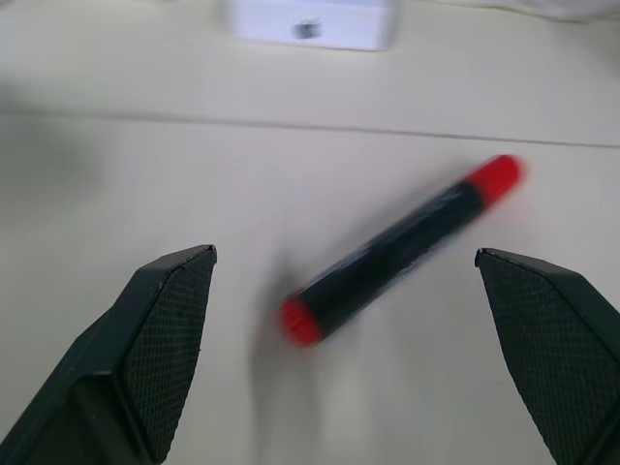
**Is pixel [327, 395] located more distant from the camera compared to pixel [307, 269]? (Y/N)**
N

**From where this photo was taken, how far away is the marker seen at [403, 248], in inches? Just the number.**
5.6

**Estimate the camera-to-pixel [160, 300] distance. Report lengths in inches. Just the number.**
2.6

